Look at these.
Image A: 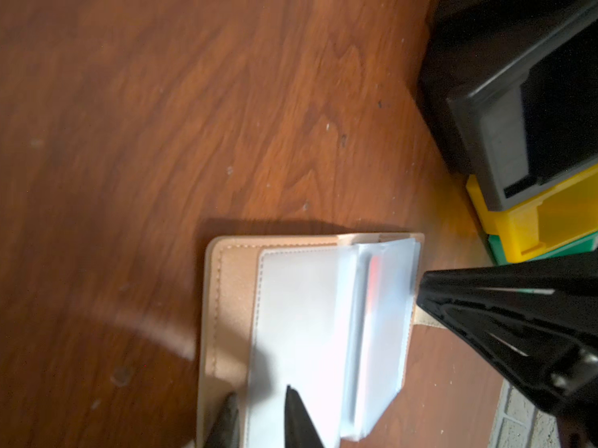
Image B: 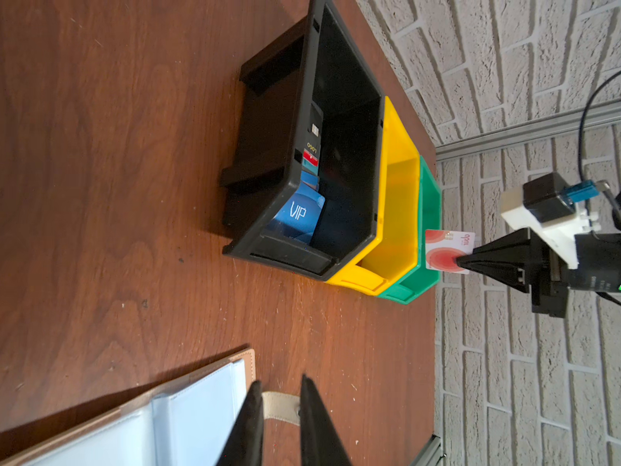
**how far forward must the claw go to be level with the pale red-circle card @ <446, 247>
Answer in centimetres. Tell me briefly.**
27.8 cm in the pointing direction.

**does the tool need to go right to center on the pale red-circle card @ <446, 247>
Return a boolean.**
True

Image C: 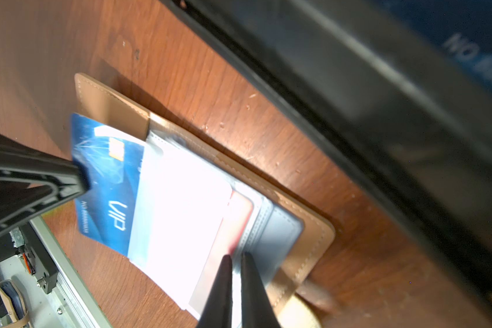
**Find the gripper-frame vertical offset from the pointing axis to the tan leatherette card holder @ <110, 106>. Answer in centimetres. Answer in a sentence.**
The tan leatherette card holder @ <110, 106> is 5.8 cm up.

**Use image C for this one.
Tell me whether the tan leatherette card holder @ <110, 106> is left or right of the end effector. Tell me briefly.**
Left, that's it.

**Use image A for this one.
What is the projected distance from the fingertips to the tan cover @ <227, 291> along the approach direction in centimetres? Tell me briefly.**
About 1.2 cm, forward only.

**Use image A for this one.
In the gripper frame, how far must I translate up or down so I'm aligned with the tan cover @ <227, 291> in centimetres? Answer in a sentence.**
Go 3.7 cm up.

